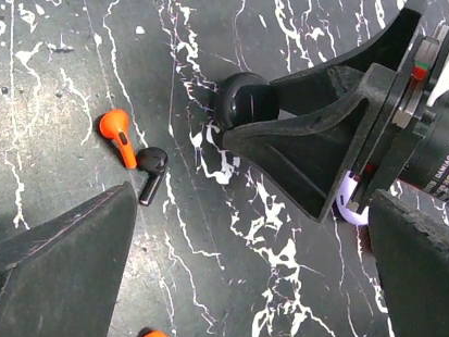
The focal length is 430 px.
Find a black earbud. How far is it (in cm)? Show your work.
Position in the image: (151, 160)
Edge pixels: (151, 147), (154, 194)
Size in the image = sqrt((154 - 151)**2 + (194 - 147)**2) = 47 px
True size ~ 2.7 cm
Distance = focal length * true size / size in the image = 430 * 2.7 / 47 = 24.7 cm
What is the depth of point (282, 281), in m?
0.308
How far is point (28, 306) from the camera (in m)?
0.080
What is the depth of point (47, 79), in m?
0.212
